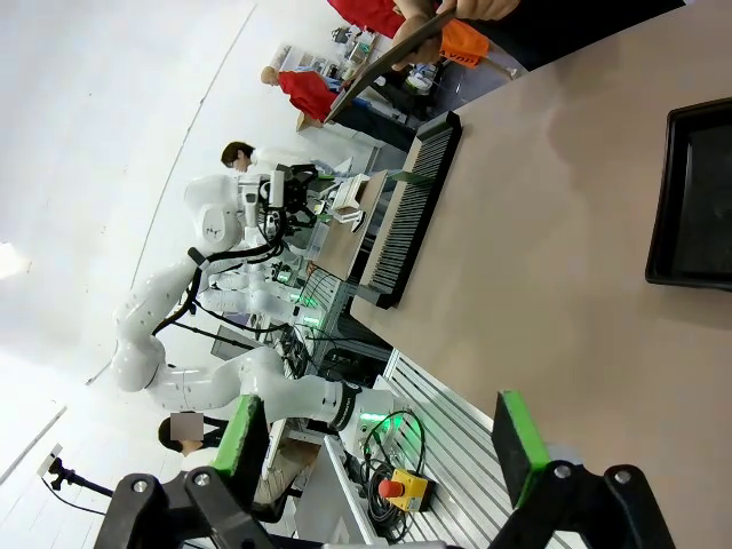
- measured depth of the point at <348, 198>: 2.461 meters
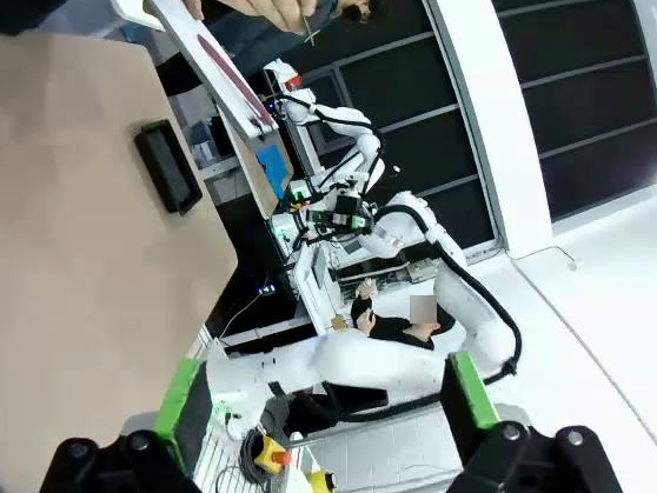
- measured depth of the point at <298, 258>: 2.164 meters
